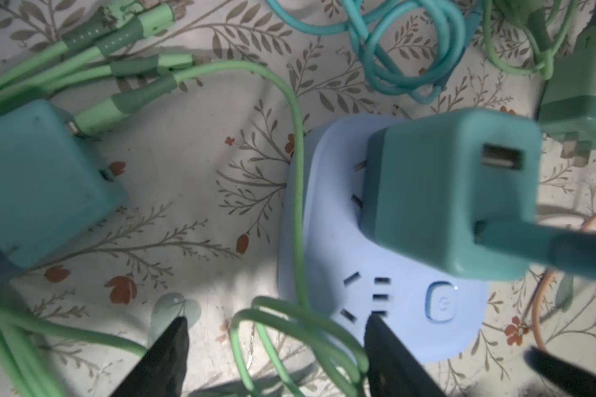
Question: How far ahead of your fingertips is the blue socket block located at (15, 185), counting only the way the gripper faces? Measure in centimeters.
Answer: 1.4 cm forward.

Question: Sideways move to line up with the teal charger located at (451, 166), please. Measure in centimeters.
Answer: I'd say 4.5 cm right.

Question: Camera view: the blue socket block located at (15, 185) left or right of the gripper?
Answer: Confirmed: left.

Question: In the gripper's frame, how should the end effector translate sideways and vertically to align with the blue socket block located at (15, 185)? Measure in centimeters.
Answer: Go 7.8 cm left and 4.7 cm up.

